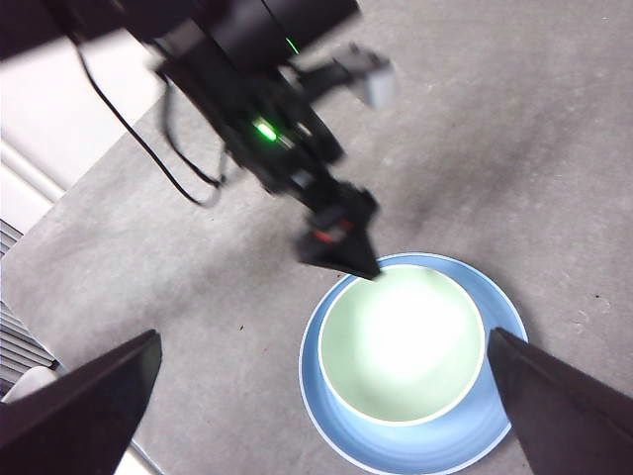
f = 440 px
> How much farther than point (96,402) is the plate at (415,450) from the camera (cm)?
26.5 cm.
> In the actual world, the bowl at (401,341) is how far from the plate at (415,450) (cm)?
9.1 cm.
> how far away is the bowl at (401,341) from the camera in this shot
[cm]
41.2 cm.
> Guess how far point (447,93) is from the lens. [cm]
59.1 cm.
